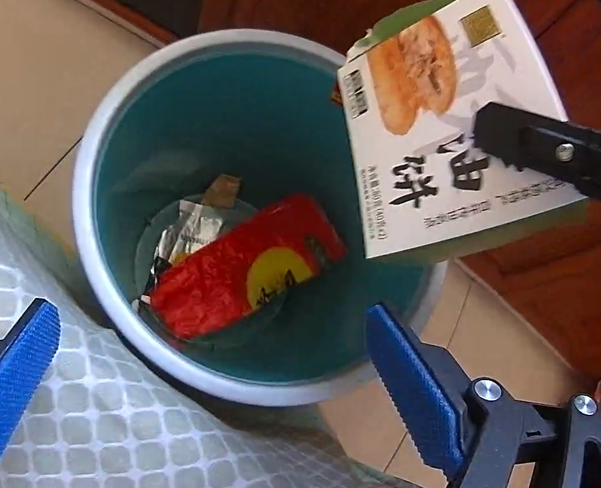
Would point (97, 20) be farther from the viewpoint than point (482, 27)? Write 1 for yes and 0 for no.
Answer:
1
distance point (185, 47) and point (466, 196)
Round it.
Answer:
18 centimetres
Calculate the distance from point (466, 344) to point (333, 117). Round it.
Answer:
62 centimetres
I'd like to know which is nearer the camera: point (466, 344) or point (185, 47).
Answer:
point (185, 47)
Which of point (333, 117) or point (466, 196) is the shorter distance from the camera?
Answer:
point (466, 196)
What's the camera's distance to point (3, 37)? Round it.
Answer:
55 centimetres
